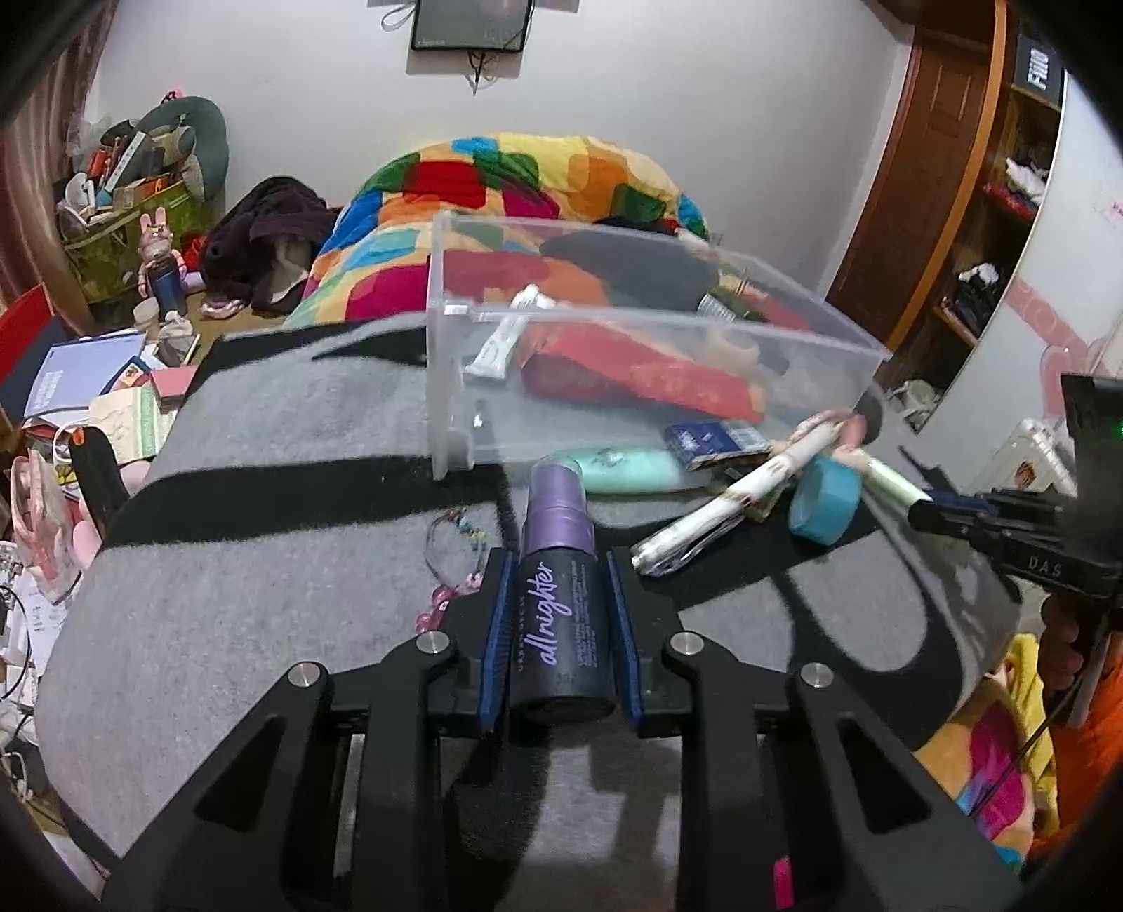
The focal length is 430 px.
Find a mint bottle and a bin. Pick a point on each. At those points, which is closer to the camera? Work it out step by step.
Mint bottle: pixel (632, 466), depth ≈ 17.9 cm
Bin: pixel (449, 392), depth ≈ 15.2 cm
Depths: 15.2 < 17.9
Closer to the camera: bin
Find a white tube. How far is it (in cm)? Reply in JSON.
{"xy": [502, 341], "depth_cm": 14.3}
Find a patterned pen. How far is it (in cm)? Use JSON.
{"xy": [730, 502], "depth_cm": 16.1}
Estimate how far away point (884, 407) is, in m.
0.31
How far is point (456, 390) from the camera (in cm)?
15.2
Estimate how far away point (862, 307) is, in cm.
182.0
